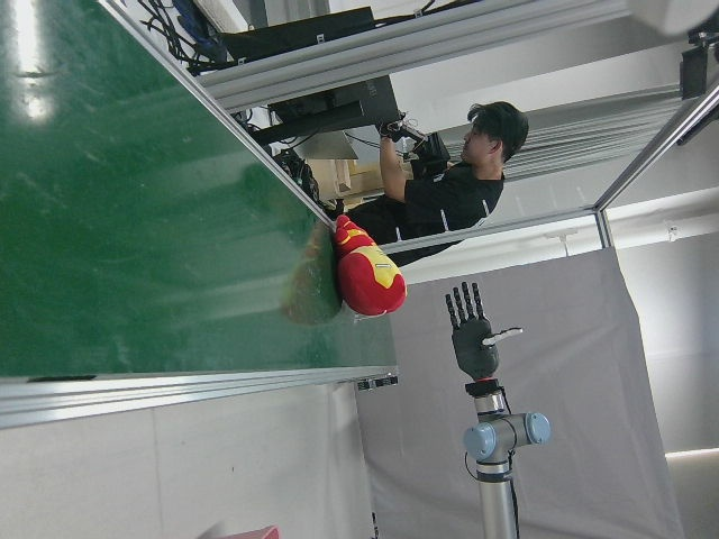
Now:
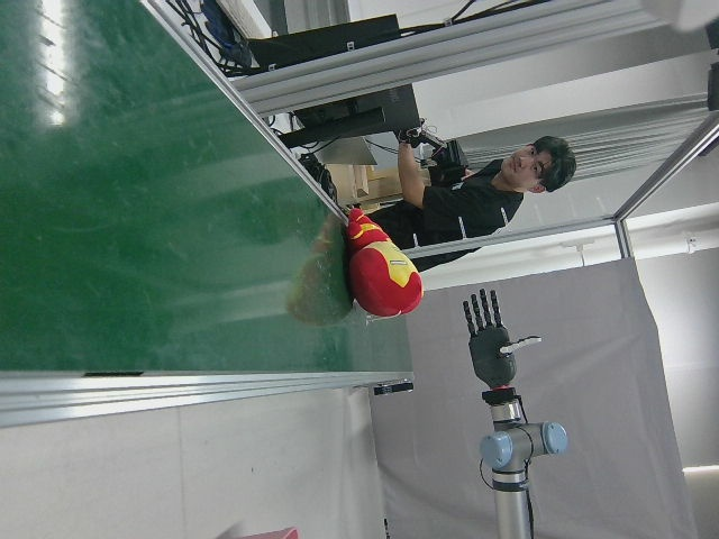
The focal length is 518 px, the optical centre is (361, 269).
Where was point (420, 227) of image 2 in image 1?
[403, 220]
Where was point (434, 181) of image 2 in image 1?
[416, 174]
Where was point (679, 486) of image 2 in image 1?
[661, 472]
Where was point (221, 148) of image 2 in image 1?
[184, 143]
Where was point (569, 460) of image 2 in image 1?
[553, 450]
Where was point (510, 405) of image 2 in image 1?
[493, 397]
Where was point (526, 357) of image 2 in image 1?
[509, 348]
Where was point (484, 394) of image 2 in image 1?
[468, 386]
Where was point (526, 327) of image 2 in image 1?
[509, 318]
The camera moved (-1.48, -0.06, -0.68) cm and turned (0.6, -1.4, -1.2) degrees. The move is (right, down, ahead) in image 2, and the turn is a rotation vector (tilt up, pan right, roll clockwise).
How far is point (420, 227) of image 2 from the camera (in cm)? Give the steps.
Match in image 1: (403, 220)
Lens distortion: small
Corrected for the turn = (403, 220) rotated by (-0.6, 1.4, 1.2) degrees = (417, 226)
Disparity in x = 417 - 420 = -3 px, too small to triangulate
Depth by eye: about 197.6 cm
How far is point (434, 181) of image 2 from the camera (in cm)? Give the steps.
Match in image 1: (416, 174)
Lens distortion: small
Corrected for the turn = (416, 174) rotated by (-0.6, 1.4, 1.2) degrees = (431, 181)
Disparity in x = 431 - 434 = -3 px, too small to triangulate
Depth by eye: about 223.5 cm
